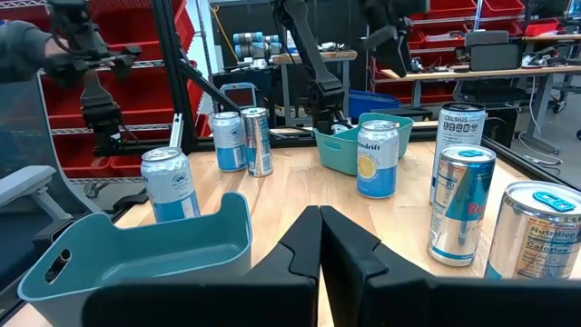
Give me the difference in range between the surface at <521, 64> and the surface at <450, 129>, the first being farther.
174.2 cm farther.
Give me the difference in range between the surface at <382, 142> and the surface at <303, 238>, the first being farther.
37.1 cm farther.
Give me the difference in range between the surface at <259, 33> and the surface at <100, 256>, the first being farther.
247.3 cm farther.
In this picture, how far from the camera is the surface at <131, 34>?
171.8 cm from the camera.
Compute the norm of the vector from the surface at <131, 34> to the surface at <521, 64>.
It comes to 268.2 cm.
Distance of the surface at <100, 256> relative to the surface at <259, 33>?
They're about 283.7 cm apart.
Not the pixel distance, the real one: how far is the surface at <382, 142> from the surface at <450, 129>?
Looks like 9.4 cm.
